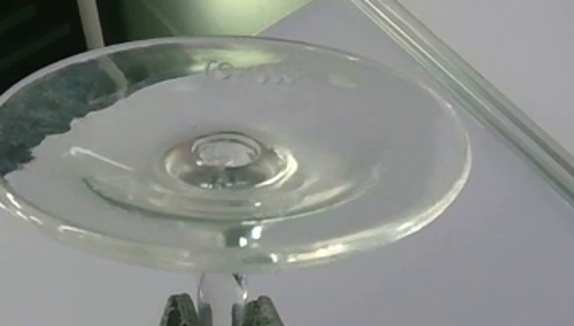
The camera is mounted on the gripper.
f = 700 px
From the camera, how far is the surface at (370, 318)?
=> 0.75 m
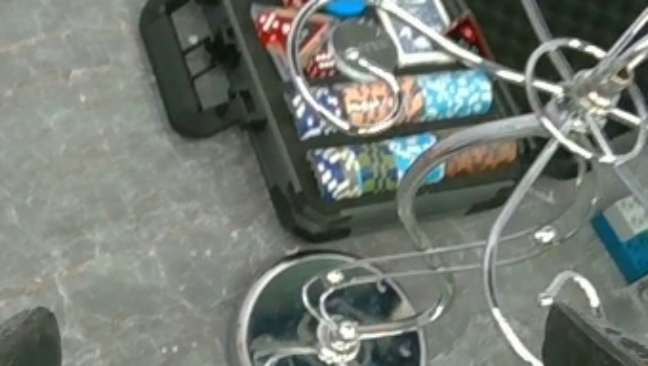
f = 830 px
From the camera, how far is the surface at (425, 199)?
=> 0.62 m
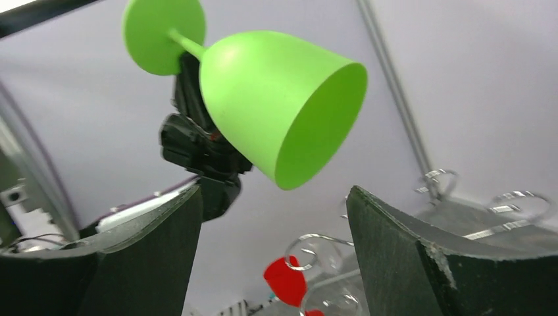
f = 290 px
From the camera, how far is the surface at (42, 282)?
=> 0.05 m
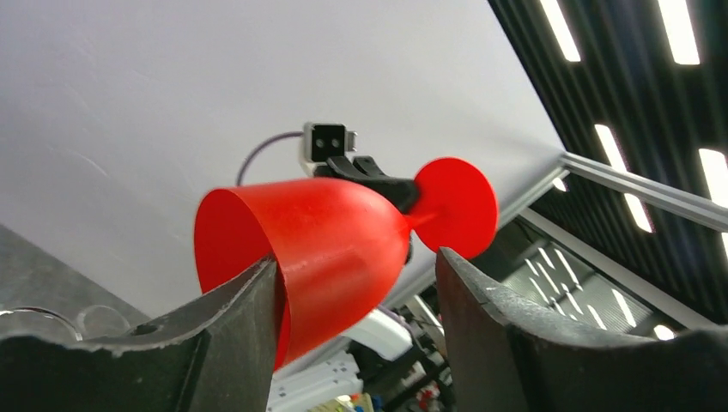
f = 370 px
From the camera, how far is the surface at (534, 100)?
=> 0.82 m
